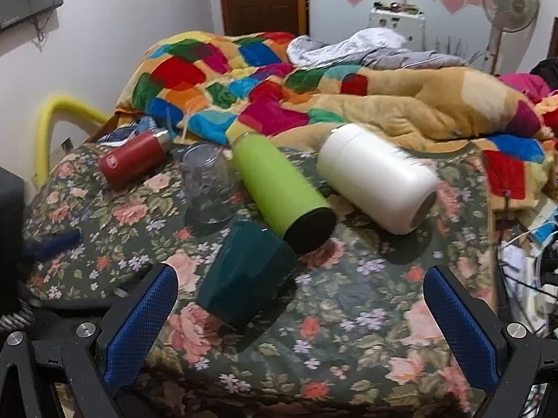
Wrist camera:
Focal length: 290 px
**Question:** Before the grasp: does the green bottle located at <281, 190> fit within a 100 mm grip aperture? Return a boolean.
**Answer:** true

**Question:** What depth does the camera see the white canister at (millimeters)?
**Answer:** approx. 297 mm

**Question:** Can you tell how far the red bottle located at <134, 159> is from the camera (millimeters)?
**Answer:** approx. 406 mm

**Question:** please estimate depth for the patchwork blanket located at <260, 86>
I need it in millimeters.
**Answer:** approx. 773 mm

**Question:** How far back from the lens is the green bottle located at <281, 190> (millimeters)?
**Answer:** approx. 308 mm

